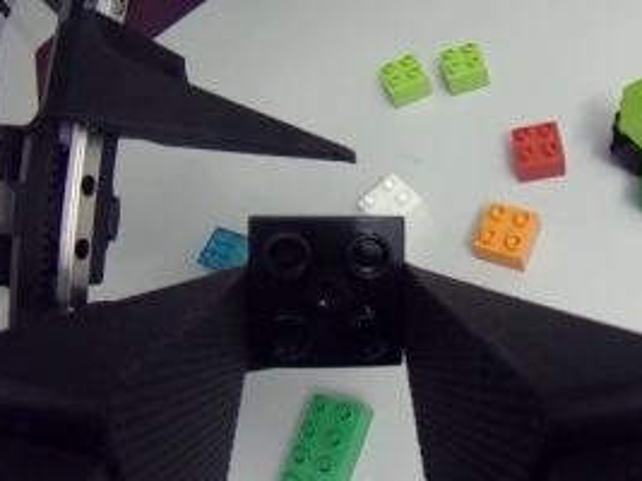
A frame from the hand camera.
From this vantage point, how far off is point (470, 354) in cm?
6.6 centimetres
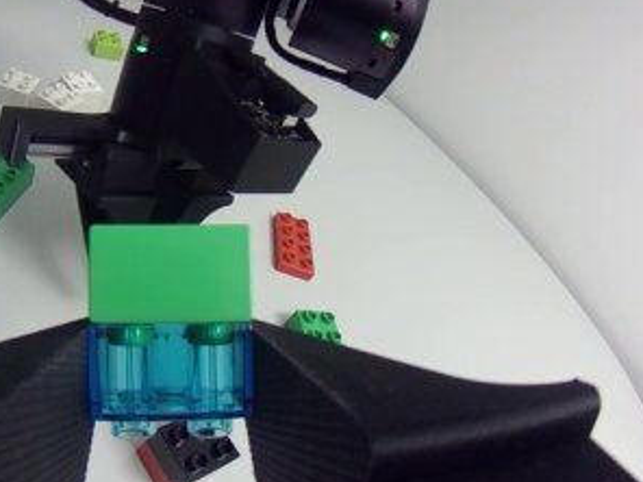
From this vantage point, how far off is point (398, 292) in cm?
46.2 centimetres
